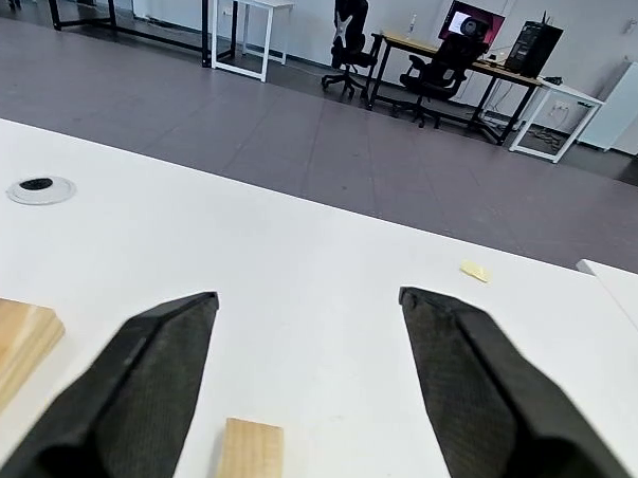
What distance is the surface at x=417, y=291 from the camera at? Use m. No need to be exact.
0.09 m.
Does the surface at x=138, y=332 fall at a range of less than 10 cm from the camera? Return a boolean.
True
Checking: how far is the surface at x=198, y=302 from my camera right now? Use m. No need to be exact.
0.09 m.
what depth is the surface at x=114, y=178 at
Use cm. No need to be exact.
38 cm.
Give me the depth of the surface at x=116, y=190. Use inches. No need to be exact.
14 in.
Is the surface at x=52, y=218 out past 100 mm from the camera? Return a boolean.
True
